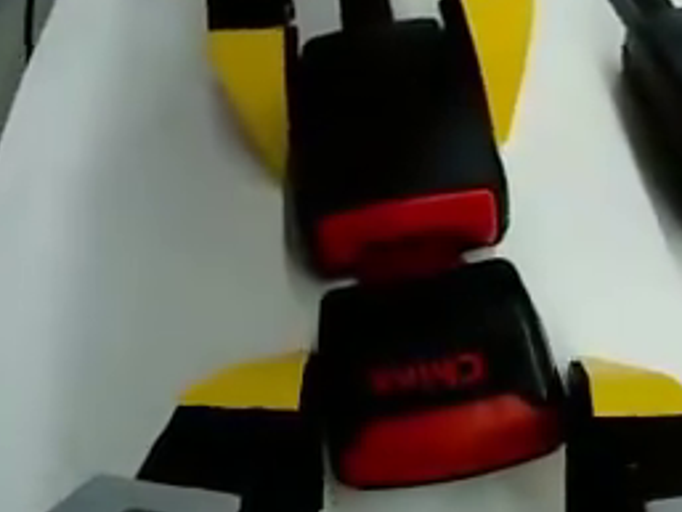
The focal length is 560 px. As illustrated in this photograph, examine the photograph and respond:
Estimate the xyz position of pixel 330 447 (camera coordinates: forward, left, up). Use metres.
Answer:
(0.113, 0.003, -0.040)

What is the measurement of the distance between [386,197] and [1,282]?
0.461 feet

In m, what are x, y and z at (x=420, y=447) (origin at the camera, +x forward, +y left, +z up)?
(0.107, -0.014, -0.038)

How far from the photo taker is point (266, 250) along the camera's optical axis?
16.0 centimetres

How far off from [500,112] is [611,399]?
0.298 ft

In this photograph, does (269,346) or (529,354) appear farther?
(269,346)

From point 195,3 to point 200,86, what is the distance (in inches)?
2.02

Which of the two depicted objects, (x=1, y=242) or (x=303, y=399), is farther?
(x=1, y=242)

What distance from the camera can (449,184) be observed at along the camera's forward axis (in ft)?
0.414

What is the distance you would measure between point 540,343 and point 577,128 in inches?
3.09

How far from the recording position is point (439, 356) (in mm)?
112

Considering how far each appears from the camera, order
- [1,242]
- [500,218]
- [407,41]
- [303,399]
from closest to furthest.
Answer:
[303,399]
[500,218]
[407,41]
[1,242]

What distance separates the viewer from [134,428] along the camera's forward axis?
14.4 cm

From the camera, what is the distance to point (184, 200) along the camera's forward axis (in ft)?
0.569

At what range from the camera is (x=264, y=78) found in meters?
0.145

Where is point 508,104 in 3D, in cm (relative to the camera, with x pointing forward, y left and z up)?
(15.0, -4.7, 4.2)

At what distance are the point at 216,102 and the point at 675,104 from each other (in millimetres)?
149

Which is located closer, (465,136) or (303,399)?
(303,399)

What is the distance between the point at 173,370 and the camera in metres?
0.150

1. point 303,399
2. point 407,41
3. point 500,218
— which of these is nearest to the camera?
point 303,399

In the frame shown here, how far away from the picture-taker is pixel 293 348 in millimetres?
147

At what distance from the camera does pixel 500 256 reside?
14.6cm

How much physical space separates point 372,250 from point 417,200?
0.017 meters
